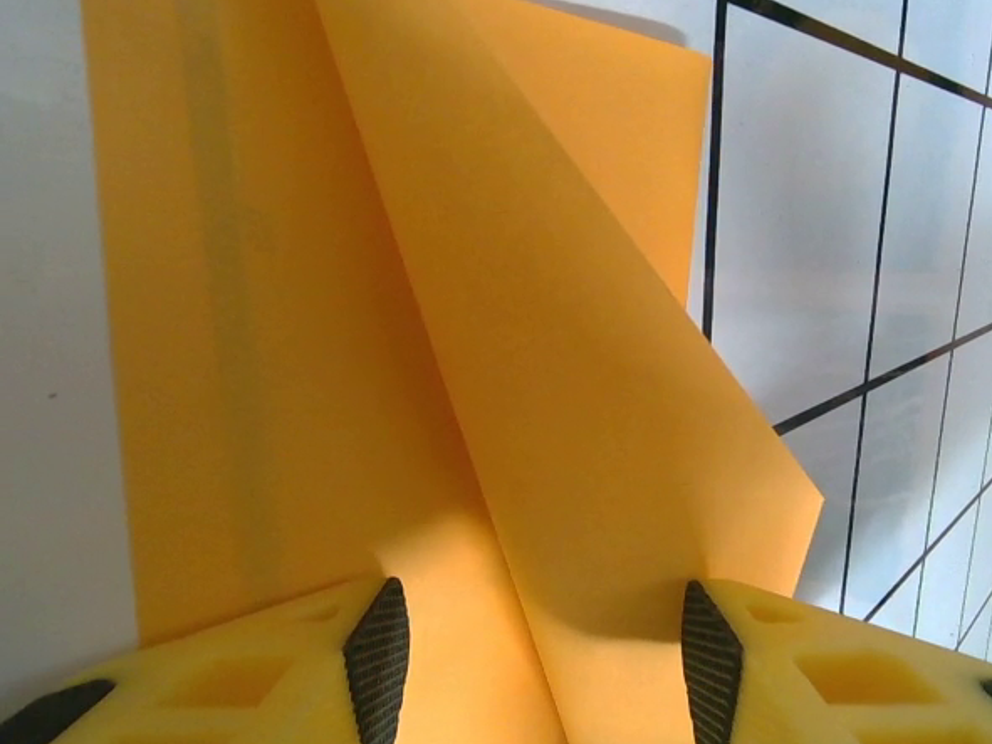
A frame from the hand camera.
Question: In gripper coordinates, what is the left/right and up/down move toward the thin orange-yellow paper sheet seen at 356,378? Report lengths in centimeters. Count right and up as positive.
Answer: (-2.5, 3.2)

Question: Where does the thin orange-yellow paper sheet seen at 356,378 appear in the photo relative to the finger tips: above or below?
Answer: above

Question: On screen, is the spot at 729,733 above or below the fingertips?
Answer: below

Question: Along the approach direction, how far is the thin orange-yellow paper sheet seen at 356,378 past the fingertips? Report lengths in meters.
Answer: 0.008

